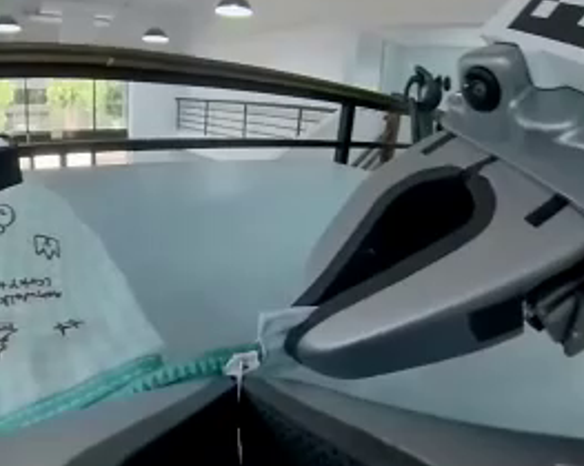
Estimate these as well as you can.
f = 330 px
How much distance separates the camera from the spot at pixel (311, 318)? Around 4.5 in.
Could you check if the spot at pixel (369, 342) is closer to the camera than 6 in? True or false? True.
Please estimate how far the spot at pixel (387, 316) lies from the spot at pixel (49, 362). Around 5.4 in.
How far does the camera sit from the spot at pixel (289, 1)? Around 197.2 in.
